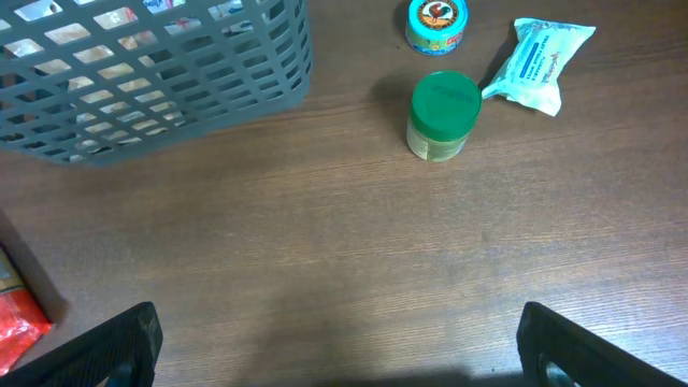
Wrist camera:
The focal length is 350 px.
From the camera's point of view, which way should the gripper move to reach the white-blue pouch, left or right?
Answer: right
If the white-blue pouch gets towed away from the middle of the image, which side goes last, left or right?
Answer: left
